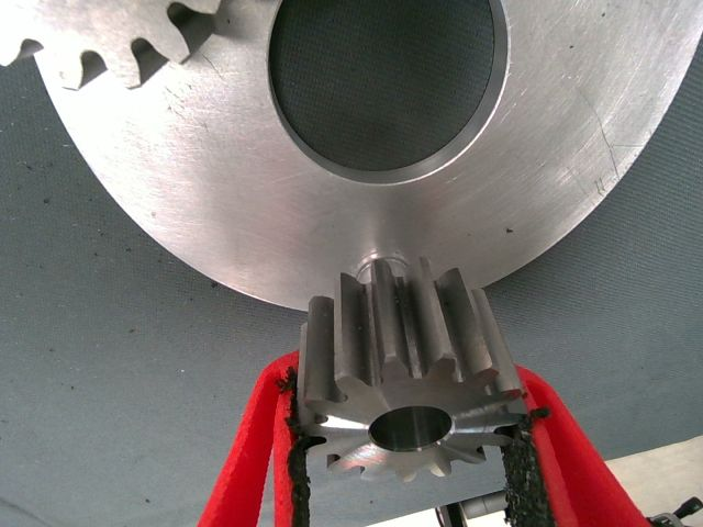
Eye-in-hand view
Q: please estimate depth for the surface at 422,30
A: About 9.0 centimetres
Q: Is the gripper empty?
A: No, it's holding something.
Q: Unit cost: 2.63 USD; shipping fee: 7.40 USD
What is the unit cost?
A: 2.63 USD
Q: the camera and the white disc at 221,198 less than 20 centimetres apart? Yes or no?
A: Yes
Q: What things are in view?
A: A small metal gear in red gripper fingers, a large flat metal ring, part of another toothed metal piece, and some partly visible items at the lower right, on a dark grey surface.
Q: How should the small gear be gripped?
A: Firmly, by its opposite sides.
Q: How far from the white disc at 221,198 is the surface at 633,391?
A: About 18.9 centimetres
